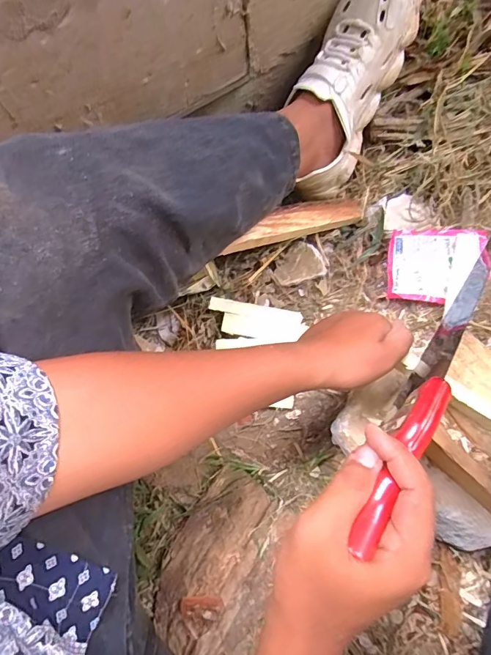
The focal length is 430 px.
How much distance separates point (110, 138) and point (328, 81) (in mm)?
335

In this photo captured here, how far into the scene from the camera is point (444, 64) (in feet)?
2.116

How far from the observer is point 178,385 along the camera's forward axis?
30.0 centimetres

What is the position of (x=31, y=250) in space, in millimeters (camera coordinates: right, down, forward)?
(-140, -51, 280)

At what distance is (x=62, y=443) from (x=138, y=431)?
0.045 metres

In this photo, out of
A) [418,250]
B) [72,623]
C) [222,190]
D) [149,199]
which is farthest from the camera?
[418,250]

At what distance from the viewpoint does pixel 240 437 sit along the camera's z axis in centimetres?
58.5

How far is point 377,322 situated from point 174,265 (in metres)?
0.203

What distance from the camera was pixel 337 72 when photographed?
0.545m

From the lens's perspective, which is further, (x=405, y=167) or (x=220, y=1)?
(x=405, y=167)

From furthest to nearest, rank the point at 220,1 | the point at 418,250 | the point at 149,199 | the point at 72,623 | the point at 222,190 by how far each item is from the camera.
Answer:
the point at 418,250 → the point at 220,1 → the point at 222,190 → the point at 149,199 → the point at 72,623

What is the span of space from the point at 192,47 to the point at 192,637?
2.343ft

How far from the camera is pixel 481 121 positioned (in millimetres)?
634

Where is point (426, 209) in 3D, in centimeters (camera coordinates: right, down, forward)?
(26.7, -17.4, 63.0)

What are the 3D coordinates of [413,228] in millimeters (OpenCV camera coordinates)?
(240, -140, 610)

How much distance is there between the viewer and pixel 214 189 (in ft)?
1.396

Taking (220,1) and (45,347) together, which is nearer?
(45,347)

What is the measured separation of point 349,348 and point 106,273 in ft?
0.716

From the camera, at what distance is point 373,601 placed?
0.767 feet

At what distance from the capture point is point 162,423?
0.285m

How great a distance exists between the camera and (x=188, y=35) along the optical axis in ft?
1.704

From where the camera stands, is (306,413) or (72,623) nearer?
(72,623)

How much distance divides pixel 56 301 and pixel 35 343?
0.104 feet
